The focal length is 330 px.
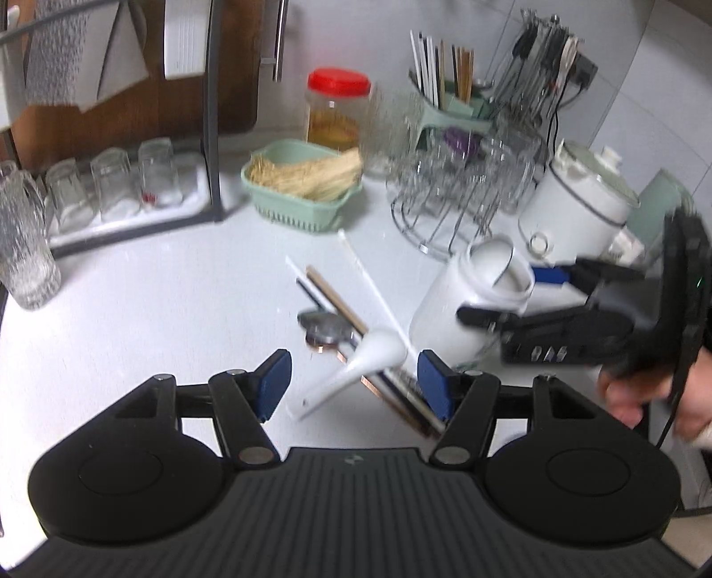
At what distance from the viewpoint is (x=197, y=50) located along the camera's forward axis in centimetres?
23.8

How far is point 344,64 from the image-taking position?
0.457 m

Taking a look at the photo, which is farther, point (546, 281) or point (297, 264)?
point (297, 264)

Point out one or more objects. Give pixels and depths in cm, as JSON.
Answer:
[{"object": "white countertop", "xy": [147, 303], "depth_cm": 30.2}, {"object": "steel spoon", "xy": [325, 329], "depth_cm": 32.8}, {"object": "white ceramic soup spoon", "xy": [356, 369], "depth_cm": 30.4}]

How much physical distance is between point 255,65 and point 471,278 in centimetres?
36.9

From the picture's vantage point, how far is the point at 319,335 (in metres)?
0.323

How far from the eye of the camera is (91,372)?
9.30 inches

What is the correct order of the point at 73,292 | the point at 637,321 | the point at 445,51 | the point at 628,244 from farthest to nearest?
the point at 445,51 → the point at 628,244 → the point at 73,292 → the point at 637,321

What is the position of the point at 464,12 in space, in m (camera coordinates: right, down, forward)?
(0.195, -0.480, 0.428)

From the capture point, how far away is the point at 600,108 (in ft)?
2.444

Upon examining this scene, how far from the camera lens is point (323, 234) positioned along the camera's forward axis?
1.397 ft

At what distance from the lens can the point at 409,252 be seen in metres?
0.440

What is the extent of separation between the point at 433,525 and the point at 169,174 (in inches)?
17.53

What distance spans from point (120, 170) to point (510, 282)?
0.457 metres

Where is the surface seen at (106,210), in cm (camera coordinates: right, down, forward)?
(-32.4, -9.1, 33.9)

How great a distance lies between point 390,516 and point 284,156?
1.550ft

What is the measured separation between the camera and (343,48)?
0.434 m

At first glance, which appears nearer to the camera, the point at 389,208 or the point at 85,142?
the point at 85,142
